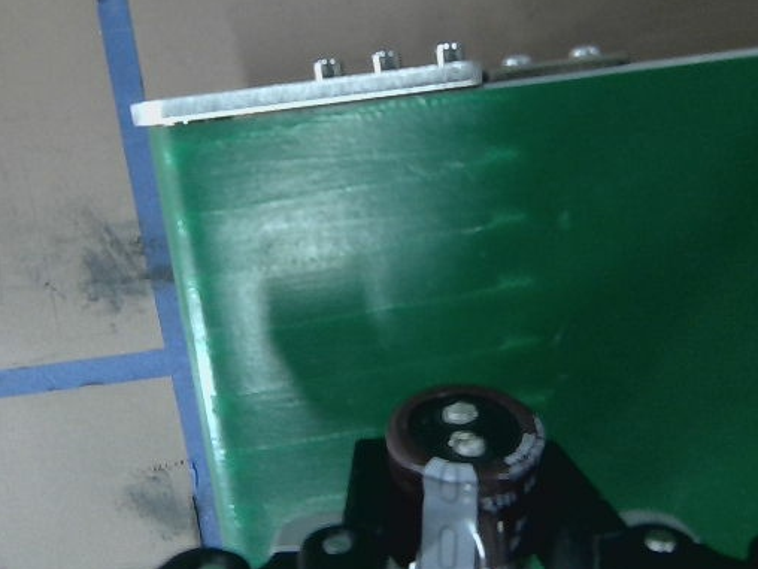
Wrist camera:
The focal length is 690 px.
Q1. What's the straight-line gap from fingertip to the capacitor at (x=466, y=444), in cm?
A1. Roughly 3.5 centimeters.

